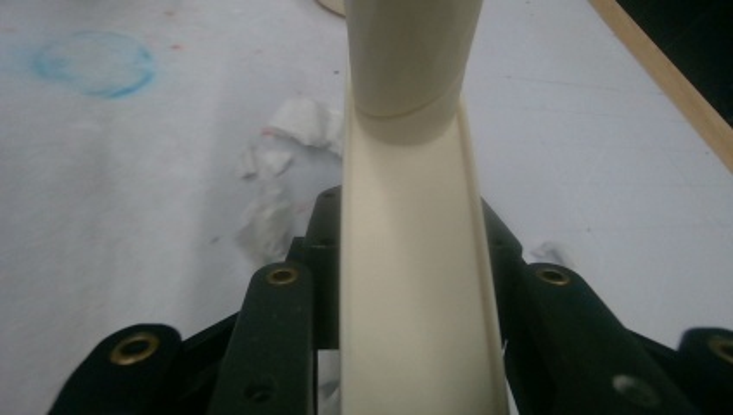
Q: How far into the scene is the surface at [299, 289], counting from the camera?
(A) 157 mm (B) 69 mm (C) 104 mm
A: B
Q: I'm trying to tell which is farther from the camera, the brush at [408, 253] or the surface at [42, 377].
(A) the surface at [42, 377] (B) the brush at [408, 253]
A: A
Q: In terms of distance from the camera, by what margin does the surface at [682, 284] exceed the surface at [23, 236]?
(A) 14 mm (B) 64 mm (C) 140 mm (D) 30 mm
A: B
Q: Quick check: how far is the surface at [82, 344] from the surface at [23, 236]?
(A) 45 mm (B) 84 mm
A: A
Q: The surface at [414, 344] or the surface at [82, 344]: which one is farther away from the camera?
(A) the surface at [82, 344] (B) the surface at [414, 344]
A: A
